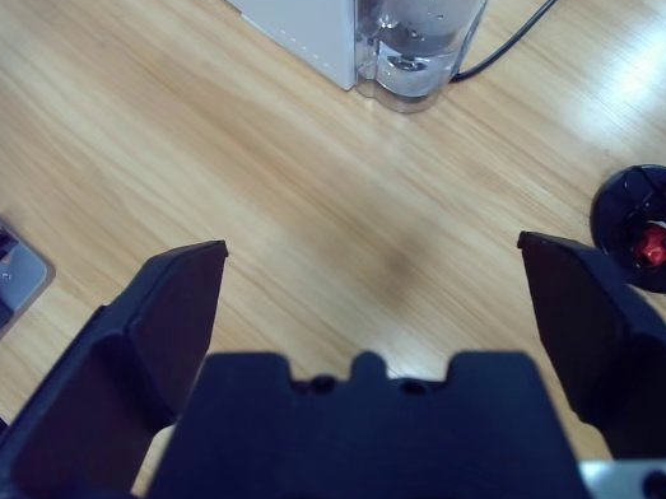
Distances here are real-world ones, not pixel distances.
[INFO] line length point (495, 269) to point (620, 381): 241mm
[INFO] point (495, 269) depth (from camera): 303mm
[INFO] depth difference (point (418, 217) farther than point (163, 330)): 227mm
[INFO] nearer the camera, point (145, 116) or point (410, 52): point (410, 52)
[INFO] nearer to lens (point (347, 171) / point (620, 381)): point (620, 381)
